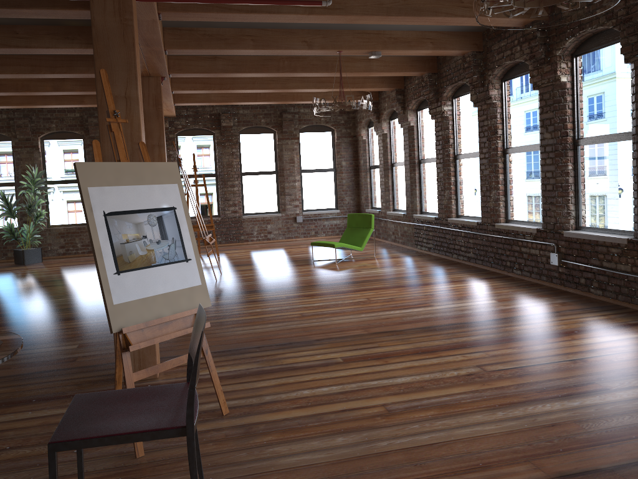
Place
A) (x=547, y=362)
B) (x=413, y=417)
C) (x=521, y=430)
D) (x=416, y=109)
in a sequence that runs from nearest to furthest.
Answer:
(x=521, y=430)
(x=413, y=417)
(x=547, y=362)
(x=416, y=109)

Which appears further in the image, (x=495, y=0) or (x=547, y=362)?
(x=547, y=362)

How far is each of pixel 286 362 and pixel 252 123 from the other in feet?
31.8

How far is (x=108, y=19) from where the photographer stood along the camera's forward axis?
3903 millimetres

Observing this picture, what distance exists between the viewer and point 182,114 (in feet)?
42.4

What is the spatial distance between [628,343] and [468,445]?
88.6 inches

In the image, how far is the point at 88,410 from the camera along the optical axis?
1714 millimetres

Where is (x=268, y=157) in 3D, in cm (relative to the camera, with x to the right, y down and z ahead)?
(-124, -140, 1365)

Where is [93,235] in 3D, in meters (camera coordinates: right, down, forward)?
(-1.22, 0.12, 2.99)

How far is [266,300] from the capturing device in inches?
262

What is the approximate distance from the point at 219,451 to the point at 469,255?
6403 millimetres

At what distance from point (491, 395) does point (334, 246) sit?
5.93 m

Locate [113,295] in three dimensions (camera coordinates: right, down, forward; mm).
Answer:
(-1109, 443, 2983)

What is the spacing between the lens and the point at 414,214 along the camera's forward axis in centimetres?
1063

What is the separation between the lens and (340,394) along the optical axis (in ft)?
11.8

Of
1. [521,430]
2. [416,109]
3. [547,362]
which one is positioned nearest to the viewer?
[521,430]

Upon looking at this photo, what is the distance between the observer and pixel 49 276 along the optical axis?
31.5 feet

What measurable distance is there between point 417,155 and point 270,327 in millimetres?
6152

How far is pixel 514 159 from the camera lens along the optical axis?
7567 millimetres

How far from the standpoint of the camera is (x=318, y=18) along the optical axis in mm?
5847

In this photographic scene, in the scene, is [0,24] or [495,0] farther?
[0,24]

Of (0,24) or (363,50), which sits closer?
(0,24)

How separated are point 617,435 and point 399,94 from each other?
8.50 meters
